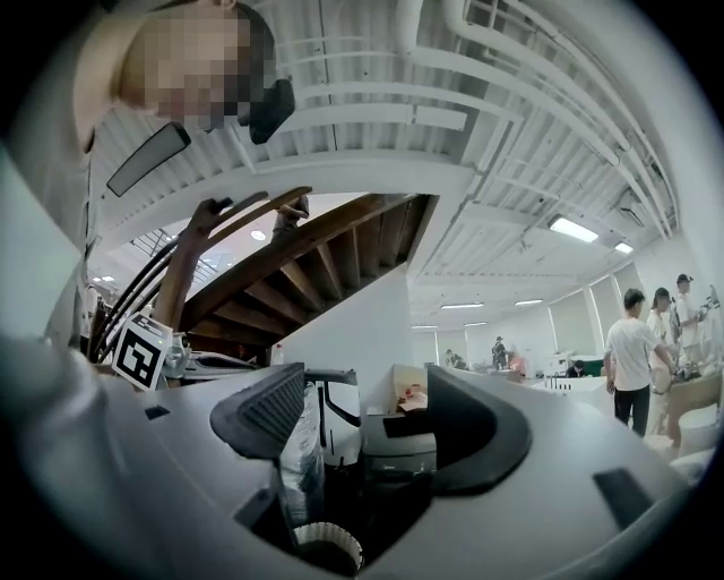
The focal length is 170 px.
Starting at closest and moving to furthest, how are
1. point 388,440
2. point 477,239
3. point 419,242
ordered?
point 388,440, point 419,242, point 477,239

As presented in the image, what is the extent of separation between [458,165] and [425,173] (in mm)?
232

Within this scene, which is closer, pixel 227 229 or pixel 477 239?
pixel 227 229

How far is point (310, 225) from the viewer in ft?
3.394

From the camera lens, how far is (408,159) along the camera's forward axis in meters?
0.927

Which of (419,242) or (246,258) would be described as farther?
(419,242)

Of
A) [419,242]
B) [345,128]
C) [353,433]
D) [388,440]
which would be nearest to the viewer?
[388,440]

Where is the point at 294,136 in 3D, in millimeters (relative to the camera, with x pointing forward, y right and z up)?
(918, -482, 1041)

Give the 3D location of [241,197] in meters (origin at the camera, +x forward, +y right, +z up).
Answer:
(1.076, -0.950, 0.687)

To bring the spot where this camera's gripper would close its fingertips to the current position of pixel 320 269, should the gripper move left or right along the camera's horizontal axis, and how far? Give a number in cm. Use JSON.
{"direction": "left", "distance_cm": 34.3}

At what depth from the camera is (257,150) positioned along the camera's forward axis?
958 mm

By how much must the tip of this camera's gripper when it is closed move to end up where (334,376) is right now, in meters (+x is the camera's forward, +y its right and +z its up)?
(1.315, -0.260, -0.754)

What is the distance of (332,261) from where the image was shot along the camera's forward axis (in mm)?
1478

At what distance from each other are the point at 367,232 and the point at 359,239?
0.114 m

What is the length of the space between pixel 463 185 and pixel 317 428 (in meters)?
1.814

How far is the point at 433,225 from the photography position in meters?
1.486

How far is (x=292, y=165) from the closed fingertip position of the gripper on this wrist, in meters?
1.258

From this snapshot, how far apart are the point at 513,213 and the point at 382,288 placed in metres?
1.772

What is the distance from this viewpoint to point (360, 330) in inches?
80.12

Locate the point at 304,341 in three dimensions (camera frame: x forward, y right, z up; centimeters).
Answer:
(194.5, -71.1, -66.1)

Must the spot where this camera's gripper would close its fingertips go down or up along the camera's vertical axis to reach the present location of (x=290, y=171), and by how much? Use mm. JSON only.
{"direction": "up", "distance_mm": 809}

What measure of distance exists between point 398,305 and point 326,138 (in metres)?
1.905

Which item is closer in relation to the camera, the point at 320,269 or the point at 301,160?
the point at 301,160

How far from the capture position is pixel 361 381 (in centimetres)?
184.7

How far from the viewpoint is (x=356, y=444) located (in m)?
1.207

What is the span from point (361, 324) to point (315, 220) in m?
1.376

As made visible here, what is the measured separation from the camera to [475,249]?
223.5cm
